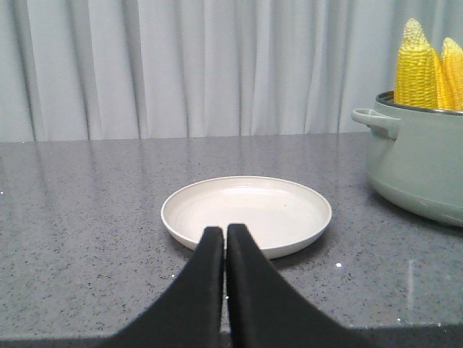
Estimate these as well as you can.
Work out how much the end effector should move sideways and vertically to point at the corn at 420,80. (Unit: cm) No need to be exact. 24 cm right, 0 cm up
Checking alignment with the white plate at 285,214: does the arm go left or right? right
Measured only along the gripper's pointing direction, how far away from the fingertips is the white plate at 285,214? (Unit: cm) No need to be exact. approximately 28 cm
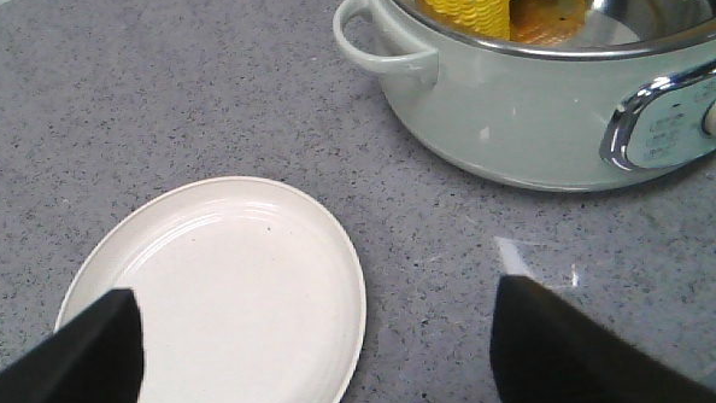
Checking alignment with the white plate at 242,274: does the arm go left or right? left
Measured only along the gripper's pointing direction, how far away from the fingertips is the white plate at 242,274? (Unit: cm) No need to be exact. approximately 24 cm
